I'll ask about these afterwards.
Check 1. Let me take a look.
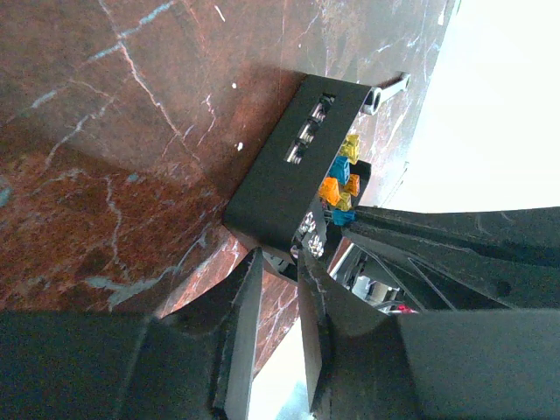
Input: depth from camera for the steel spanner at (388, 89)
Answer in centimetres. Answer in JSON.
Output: {"estimate_cm": 30.2}
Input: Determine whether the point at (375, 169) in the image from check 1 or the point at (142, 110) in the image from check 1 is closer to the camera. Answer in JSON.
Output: {"estimate": "point at (142, 110) in the image from check 1"}
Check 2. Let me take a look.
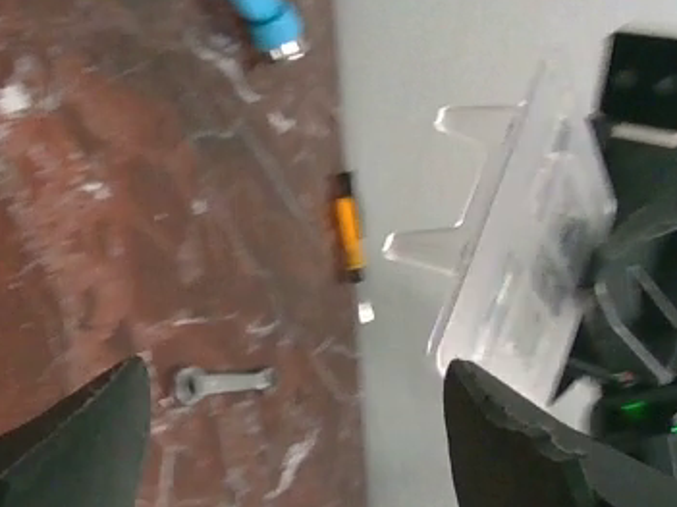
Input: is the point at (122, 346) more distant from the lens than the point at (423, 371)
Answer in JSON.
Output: {"estimate": false}
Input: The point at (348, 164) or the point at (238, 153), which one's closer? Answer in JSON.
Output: {"estimate": "point at (238, 153)"}
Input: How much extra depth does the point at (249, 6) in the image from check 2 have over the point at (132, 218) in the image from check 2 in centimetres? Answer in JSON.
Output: {"estimate_cm": 15.2}
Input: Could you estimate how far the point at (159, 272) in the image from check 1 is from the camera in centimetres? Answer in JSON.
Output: {"estimate_cm": 11.9}
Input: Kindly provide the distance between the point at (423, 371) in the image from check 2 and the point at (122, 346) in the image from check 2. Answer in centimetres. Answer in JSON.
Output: {"estimate_cm": 47.5}
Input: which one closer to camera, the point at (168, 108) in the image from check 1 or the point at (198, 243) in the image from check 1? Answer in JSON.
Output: {"estimate": "point at (168, 108) in the image from check 1"}
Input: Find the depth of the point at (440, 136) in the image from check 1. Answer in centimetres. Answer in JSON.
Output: {"estimate_cm": 63.9}
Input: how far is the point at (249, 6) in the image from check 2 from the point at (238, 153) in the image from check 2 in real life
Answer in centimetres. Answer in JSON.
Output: {"estimate_cm": 10.7}
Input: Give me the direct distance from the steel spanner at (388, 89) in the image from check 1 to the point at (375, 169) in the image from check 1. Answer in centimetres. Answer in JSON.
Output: {"estimate_cm": 12.4}
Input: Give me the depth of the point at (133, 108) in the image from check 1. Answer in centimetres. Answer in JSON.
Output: {"estimate_cm": 8.6}
